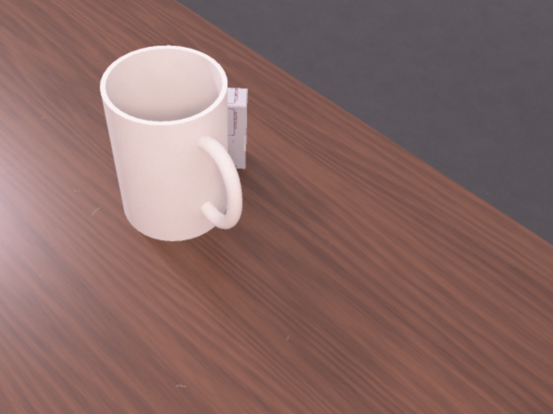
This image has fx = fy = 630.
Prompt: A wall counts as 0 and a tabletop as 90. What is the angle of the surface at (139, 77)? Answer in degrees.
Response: Roughly 0°.

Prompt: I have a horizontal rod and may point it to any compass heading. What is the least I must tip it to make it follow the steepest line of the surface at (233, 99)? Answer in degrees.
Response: Roughly 0°.

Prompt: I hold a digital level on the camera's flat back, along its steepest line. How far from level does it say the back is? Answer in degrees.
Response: Roughly 41°.

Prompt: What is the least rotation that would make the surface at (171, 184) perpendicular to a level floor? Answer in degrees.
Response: Roughly 0°.

